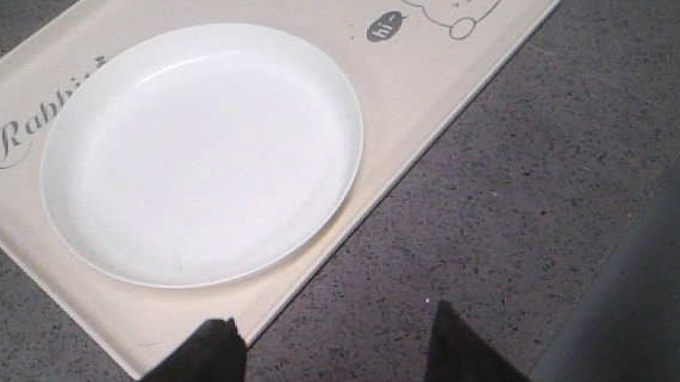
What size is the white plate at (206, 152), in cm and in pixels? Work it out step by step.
Actual size ≈ 18.3 cm
Edges: (44, 201), (360, 110)
Size in the image = √((360 - 44)² + (201 - 110)²) = 329 px
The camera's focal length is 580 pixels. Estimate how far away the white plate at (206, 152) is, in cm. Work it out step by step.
Distance from the camera = focal length · actual size / size in the image = 580 · 18.3 / 329 = 32.3 cm
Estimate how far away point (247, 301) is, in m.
0.303
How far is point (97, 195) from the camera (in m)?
0.341
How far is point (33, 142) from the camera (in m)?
0.369
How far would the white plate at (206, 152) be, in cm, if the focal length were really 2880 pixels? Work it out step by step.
Distance from the camera = focal length · actual size / size in the image = 2880 · 18.3 / 329 = 160.2 cm
